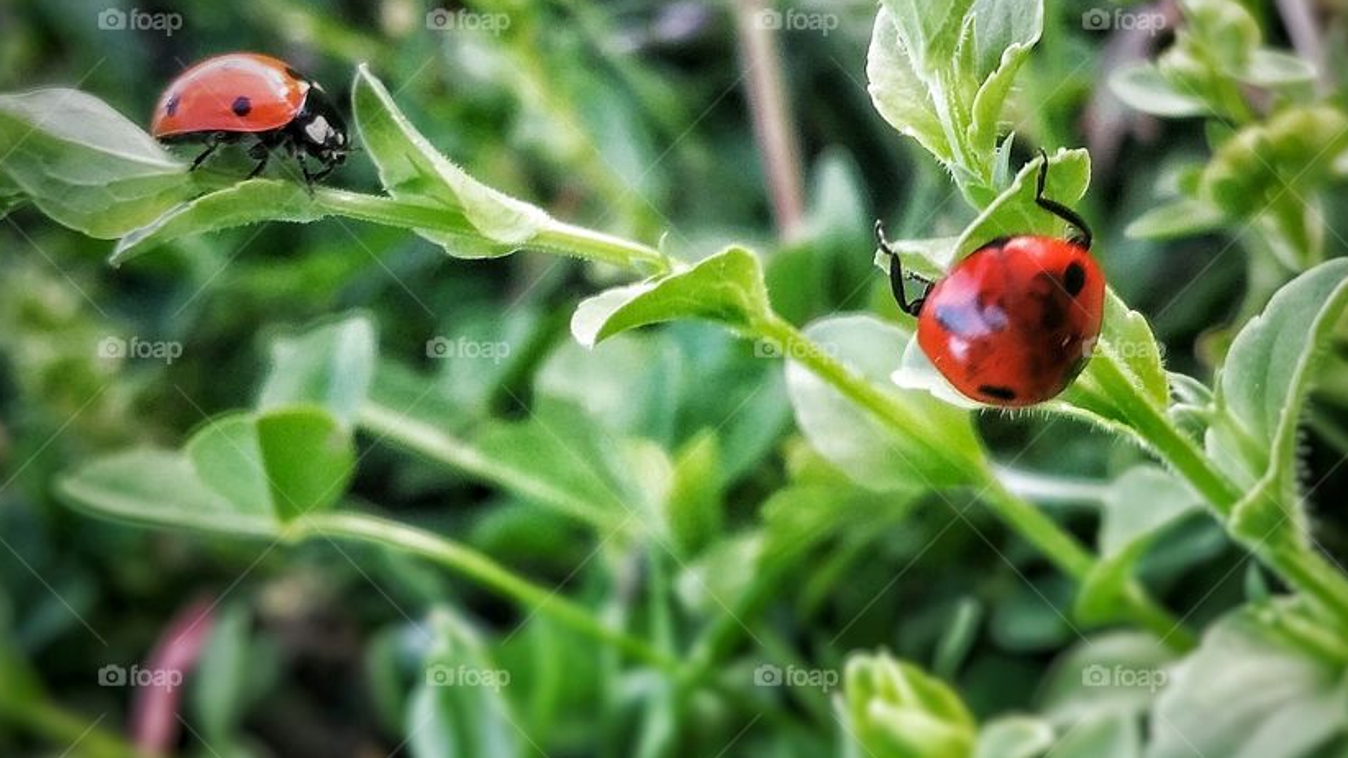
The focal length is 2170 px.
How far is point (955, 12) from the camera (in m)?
0.056
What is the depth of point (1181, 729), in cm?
7.1
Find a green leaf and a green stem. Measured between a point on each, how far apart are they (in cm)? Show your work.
Green leaf: at (223, 474), depth: about 7.4 cm
Green stem: at (476, 575), depth: about 7.6 cm
Gap across the image: about 0.9 cm
Depth gap = 7.6 - 7.4 = 0.2 cm
Distance = sqrt(gap across the image^2 + depth gap^2) = sqrt(0.9^2 + 0.2^2) = 0.9 cm
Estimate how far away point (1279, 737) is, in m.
0.070
